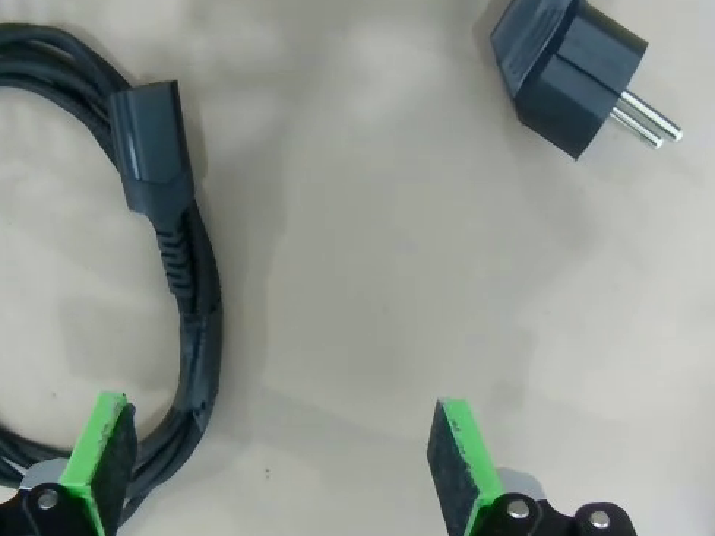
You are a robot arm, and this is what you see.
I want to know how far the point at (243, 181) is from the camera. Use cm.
14.6 cm
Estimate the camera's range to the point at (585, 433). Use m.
0.179 m
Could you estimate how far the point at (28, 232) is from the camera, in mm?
148 mm
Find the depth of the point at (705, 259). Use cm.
15.8 cm
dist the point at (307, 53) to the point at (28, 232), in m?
0.104 m
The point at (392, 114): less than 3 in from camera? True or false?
false
